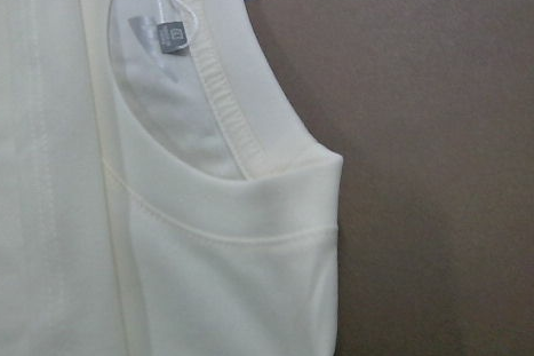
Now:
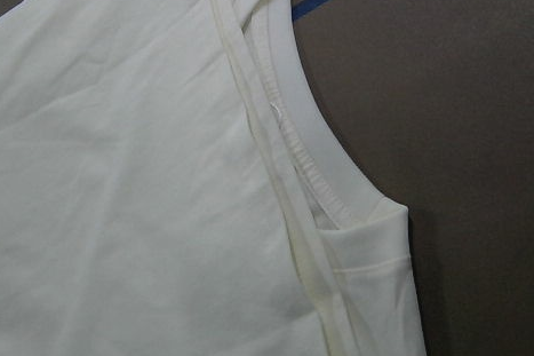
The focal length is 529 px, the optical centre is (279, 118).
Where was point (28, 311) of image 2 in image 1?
out of view
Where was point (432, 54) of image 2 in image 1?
out of view
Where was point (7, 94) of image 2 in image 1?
out of view
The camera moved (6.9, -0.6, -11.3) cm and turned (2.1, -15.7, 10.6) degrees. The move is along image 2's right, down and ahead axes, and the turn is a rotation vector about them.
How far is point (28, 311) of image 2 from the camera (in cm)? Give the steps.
In image 1: out of view, so can't triangulate
Depth ≈ 35.8 cm
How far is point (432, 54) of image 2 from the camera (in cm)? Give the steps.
In image 1: out of view, so can't triangulate
Depth ≈ 27.6 cm
